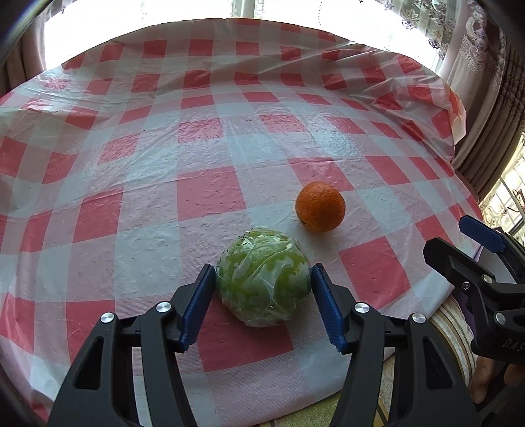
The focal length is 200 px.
What width must the gripper clear to close on the orange fruit @ (320, 205)? Tell me briefly.
My estimate is 3.4 centimetres.
Which one is farther, camera-wise: the red-and-white checked cloth @ (172, 138) or the orange fruit @ (320, 205)? Tell me briefly.
Looks like the red-and-white checked cloth.
